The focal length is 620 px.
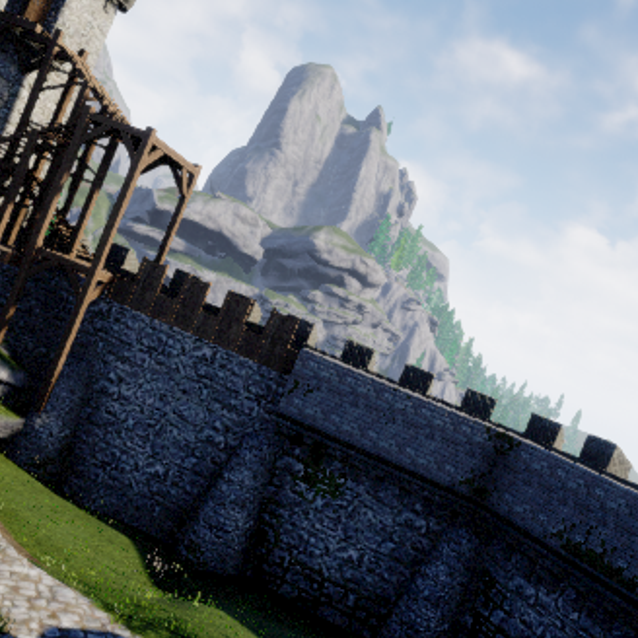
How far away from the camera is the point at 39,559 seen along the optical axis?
16844 millimetres

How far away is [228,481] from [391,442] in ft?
20.6

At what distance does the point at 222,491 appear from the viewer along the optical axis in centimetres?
2308

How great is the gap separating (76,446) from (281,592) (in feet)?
33.8

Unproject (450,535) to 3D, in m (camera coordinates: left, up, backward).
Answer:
(-4.65, -7.65, -20.96)

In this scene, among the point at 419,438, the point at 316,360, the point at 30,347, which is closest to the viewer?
the point at 419,438

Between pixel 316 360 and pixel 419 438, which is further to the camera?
pixel 316 360

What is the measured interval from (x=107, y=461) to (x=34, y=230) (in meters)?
9.79

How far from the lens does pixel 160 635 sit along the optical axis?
45.0 ft

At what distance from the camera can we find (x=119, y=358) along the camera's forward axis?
2616 centimetres

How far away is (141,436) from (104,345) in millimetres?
4102

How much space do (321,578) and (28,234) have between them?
19.6 m

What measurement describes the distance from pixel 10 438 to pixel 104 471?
12.0 feet

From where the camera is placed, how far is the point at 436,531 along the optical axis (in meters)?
21.7

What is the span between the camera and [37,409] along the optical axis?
1003 inches

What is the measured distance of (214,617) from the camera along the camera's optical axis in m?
15.5

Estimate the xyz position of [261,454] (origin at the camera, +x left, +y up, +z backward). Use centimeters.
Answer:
(205, -519, -2344)

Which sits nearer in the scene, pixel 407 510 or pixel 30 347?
pixel 407 510

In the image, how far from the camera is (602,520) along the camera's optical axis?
16899mm

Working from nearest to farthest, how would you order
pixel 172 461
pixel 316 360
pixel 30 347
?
pixel 316 360
pixel 172 461
pixel 30 347

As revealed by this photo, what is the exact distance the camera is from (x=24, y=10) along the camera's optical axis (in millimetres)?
32604

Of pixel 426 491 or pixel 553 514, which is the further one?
pixel 426 491

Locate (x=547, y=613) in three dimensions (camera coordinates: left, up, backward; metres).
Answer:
(-6.97, -9.00, -17.79)
